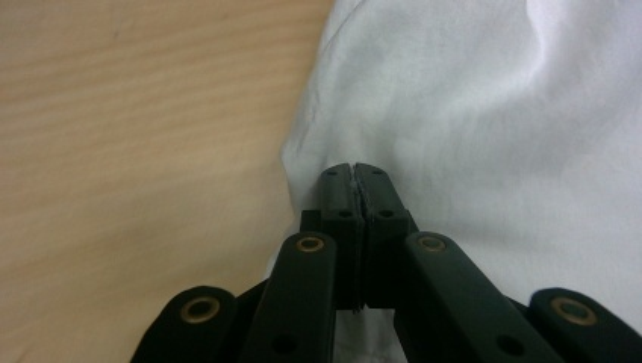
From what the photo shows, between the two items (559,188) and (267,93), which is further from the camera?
(267,93)

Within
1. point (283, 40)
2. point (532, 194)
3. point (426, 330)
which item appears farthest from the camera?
point (283, 40)

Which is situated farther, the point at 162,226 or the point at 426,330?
the point at 162,226

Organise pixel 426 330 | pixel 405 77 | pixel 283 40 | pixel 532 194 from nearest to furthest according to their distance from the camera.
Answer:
1. pixel 426 330
2. pixel 532 194
3. pixel 405 77
4. pixel 283 40

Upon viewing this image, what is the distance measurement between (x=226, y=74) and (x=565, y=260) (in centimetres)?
14.3

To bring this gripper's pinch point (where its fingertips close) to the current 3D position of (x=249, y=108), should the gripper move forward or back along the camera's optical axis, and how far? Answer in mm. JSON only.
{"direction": "forward", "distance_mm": 25}

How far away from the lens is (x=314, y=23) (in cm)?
15.5

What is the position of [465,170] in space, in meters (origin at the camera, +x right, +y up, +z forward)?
(0.047, 0.004, 0.107)

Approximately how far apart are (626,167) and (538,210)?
31 mm

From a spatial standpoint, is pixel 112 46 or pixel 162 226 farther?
pixel 112 46

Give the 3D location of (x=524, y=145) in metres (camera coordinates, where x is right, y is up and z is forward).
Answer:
(0.068, 0.012, 0.109)

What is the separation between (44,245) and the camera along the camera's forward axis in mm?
121

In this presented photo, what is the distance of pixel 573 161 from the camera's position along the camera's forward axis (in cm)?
10.6

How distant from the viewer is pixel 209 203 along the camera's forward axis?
0.123m

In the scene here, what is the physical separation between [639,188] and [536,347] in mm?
86

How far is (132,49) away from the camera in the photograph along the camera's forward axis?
15.7cm

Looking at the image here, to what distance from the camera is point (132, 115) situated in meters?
0.141

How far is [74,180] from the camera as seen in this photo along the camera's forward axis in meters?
0.131

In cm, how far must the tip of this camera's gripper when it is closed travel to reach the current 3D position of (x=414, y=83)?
5.5

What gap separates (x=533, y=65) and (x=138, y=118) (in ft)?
0.534

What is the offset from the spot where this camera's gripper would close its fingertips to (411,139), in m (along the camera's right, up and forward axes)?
(0.022, 0.022, 0.002)

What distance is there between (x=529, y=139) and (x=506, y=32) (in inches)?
2.11

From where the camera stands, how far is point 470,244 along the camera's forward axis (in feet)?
0.326

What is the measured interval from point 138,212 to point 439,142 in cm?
11.3

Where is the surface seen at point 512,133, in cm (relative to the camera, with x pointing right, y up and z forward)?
(6.5, 1.6, 11.1)

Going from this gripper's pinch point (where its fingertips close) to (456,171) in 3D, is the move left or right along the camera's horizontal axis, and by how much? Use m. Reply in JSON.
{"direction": "right", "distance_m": 0.034}

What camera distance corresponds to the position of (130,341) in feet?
0.347
